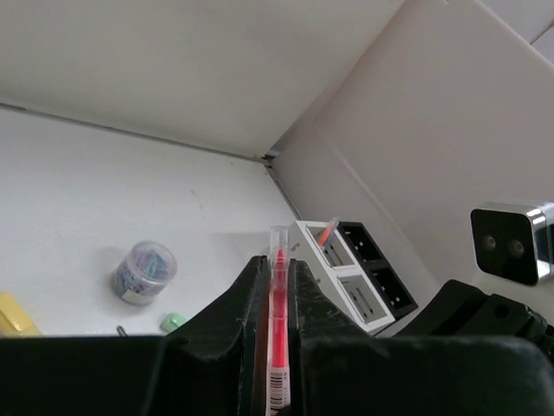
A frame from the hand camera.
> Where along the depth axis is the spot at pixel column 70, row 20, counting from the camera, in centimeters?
about 51.9 cm
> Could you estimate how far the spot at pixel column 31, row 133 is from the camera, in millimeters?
about 545 mm
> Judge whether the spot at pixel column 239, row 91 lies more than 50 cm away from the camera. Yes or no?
yes
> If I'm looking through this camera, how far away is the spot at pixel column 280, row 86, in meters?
about 0.794 m
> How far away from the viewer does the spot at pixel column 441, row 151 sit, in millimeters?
about 766 mm
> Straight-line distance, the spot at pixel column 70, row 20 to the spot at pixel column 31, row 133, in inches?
about 6.1 in
